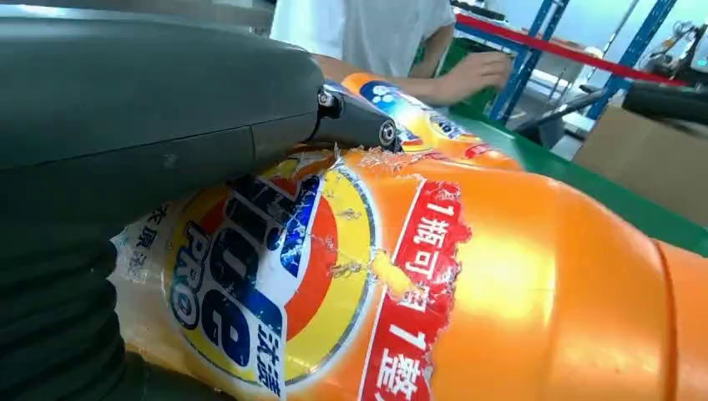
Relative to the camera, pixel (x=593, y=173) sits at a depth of 592 mm.
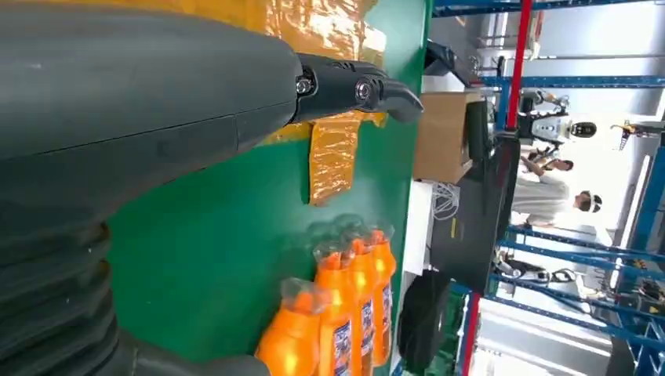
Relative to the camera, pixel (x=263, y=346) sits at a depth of 420 mm.
